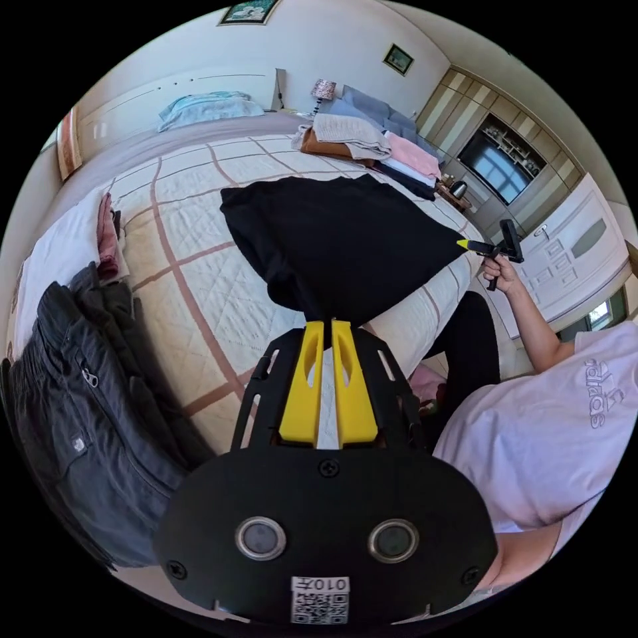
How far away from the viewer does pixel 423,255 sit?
It's roughly 34.1 centimeters from the lens.

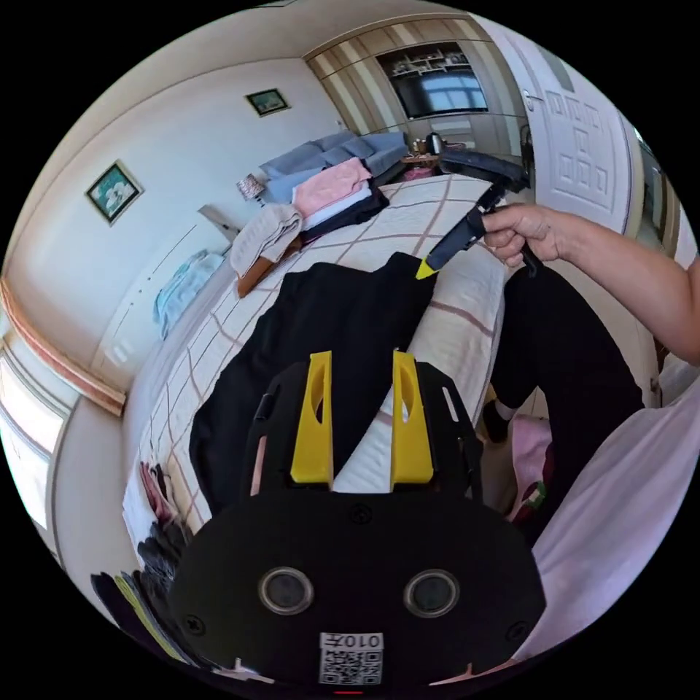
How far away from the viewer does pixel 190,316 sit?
It's roughly 94.4 centimeters from the lens.

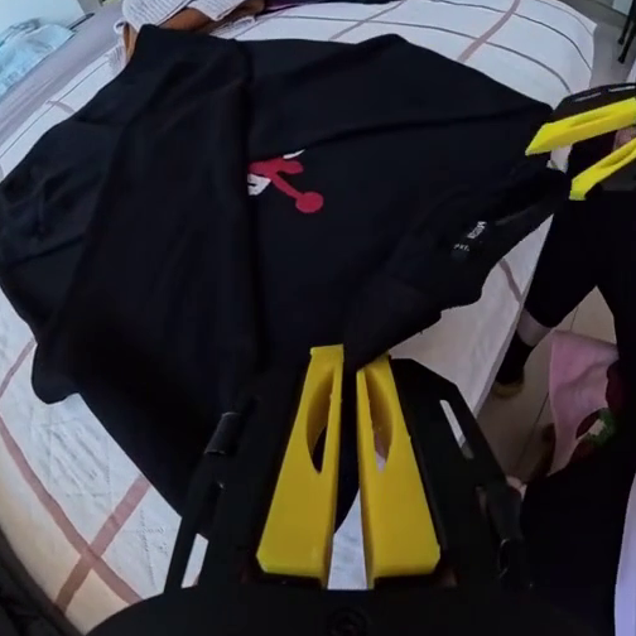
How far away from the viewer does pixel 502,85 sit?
It's roughly 31.8 centimeters from the lens.

